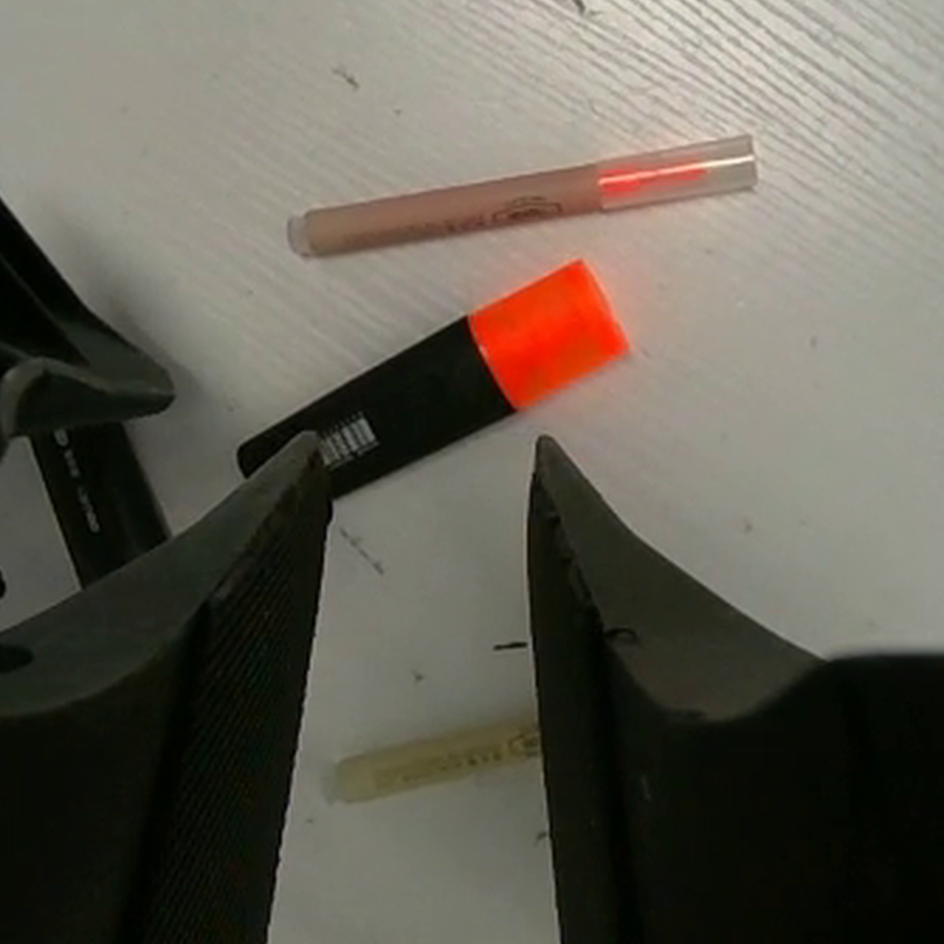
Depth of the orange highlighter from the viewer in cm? 27.7 centimeters.
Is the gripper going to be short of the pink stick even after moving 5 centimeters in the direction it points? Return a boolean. True
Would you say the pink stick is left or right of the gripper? Right.
